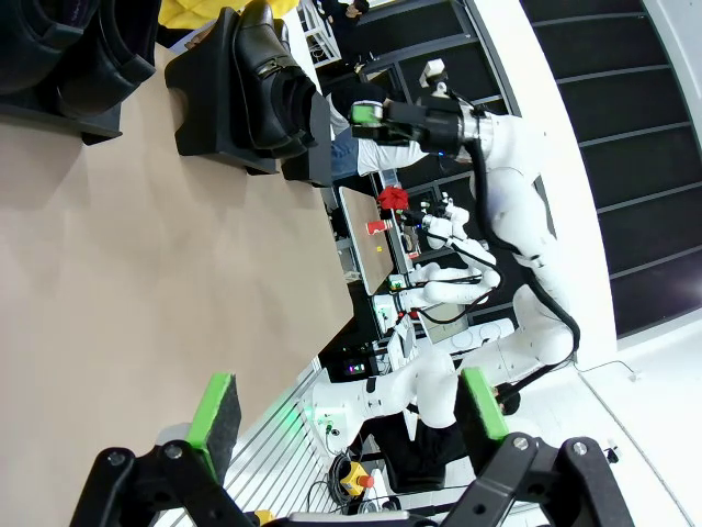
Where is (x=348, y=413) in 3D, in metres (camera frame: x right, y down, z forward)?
(-0.004, 0.382, 1.014)

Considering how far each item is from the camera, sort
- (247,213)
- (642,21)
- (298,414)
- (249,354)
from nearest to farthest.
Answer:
(249,354) < (247,213) < (298,414) < (642,21)

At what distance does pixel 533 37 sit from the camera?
368.1 centimetres

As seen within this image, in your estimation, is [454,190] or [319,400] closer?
[319,400]

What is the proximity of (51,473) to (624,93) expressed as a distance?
5.204 metres

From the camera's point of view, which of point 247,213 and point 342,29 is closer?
point 247,213

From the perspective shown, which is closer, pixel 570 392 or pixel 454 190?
pixel 570 392

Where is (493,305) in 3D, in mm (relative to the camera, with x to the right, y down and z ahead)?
(1712, 431, 4543)

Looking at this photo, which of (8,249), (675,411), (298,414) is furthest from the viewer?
(675,411)

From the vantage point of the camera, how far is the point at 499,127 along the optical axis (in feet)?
1.863

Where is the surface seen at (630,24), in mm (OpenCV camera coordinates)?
(3376, -2948, 3250)

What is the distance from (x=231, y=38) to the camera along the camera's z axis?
51.8cm

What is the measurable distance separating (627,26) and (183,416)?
18.007 ft

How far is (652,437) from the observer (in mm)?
2381

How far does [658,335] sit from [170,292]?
525.0cm

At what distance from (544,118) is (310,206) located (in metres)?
3.878

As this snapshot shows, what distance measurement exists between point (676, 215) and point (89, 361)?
5314 mm

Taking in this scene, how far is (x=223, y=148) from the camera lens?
0.525 metres

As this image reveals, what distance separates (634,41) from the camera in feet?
10.795

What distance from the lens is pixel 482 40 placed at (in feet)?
12.917

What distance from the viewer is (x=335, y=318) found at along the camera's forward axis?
1.028m

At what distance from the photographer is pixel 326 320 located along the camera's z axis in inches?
37.54

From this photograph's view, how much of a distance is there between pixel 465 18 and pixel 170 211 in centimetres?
491.5
